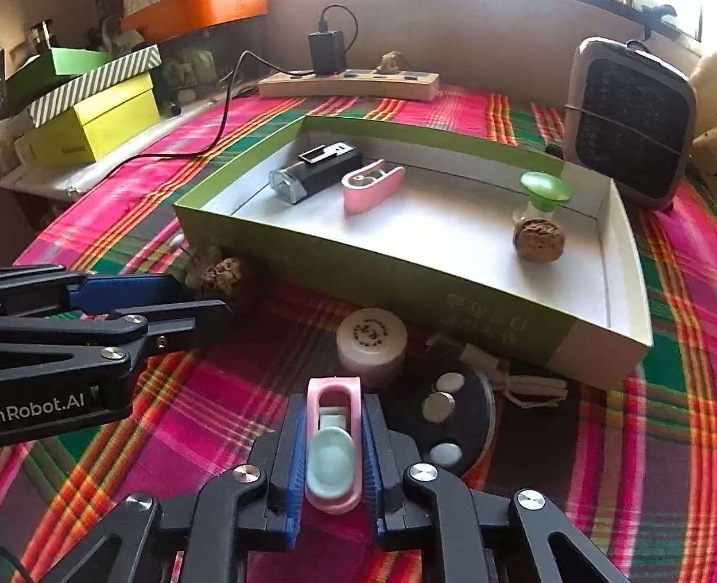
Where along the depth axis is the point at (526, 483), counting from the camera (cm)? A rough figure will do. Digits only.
10

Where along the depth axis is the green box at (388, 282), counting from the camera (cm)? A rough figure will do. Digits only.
14

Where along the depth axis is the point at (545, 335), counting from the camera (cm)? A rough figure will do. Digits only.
12

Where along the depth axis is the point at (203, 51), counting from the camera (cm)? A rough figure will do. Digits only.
47

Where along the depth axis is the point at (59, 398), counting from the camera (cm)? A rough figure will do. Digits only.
6

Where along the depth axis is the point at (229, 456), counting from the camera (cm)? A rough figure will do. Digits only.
12

